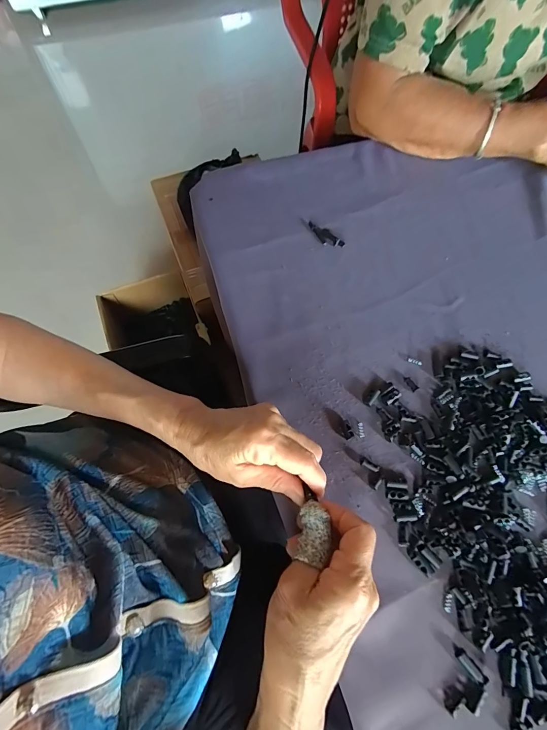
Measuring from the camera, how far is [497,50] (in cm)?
45.8

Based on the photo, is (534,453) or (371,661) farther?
(534,453)

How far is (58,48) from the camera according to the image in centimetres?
183.9

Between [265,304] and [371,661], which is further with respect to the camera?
[265,304]

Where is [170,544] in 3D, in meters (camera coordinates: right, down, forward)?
(-0.081, 0.141, 0.269)

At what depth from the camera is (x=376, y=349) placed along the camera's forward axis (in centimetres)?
35.8

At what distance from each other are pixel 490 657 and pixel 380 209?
0.454 meters

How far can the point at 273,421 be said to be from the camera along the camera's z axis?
0.868 ft

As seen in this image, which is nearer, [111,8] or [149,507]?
[149,507]

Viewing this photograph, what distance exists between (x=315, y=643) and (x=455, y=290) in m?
0.361

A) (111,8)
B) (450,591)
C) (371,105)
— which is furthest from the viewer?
(111,8)

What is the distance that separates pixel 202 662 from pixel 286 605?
12.3cm

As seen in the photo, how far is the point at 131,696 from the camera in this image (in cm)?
23.9

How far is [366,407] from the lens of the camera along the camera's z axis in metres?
0.334

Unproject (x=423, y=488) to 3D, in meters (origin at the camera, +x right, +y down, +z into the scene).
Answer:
(0.134, 0.110, 0.305)

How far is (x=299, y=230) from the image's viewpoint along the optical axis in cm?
41.5

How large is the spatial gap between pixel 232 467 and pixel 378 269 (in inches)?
11.01

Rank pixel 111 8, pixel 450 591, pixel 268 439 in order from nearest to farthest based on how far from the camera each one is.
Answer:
pixel 268 439 → pixel 450 591 → pixel 111 8

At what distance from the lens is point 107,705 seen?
19.5cm

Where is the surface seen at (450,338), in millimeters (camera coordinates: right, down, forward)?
(189, -28, 365)

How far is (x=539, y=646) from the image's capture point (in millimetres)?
261

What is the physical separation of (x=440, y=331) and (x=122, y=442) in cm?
34.4

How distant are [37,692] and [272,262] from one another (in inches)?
15.01
